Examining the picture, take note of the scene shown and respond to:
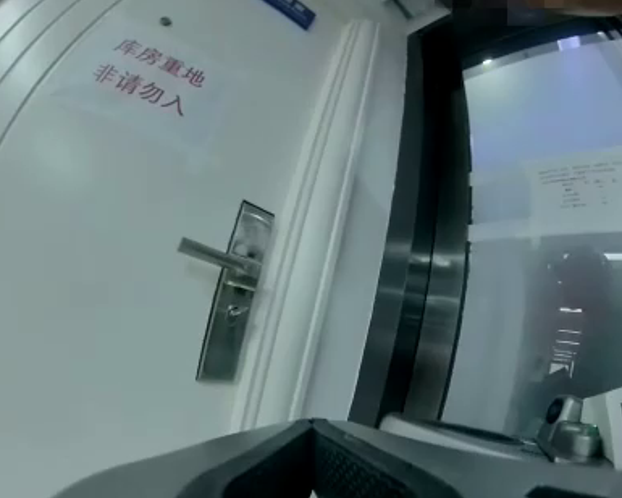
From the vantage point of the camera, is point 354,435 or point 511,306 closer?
point 354,435

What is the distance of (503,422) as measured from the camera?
35.8 cm

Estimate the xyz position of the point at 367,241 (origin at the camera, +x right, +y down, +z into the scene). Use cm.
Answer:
(13.9, -2.0, 60.1)

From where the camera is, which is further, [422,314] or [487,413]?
[422,314]

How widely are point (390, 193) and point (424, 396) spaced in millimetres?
550

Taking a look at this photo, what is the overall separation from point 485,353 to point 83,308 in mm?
771

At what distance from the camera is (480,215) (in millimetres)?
594

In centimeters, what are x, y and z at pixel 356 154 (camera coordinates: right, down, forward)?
(10.6, -22.8, 58.2)

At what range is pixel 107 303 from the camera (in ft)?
0.951

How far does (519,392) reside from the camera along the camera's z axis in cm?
36.9

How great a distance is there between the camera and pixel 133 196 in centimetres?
33.8

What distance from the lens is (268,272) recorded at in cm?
44.8

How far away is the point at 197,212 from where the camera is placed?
1.306 ft

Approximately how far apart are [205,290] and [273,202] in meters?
0.215

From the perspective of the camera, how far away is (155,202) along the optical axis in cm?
35.8

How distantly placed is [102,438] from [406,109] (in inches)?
46.17

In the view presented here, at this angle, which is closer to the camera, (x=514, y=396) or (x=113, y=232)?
(x=113, y=232)

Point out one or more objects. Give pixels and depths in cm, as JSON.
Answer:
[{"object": "lock plate", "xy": [238, 295], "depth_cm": 41.0}]
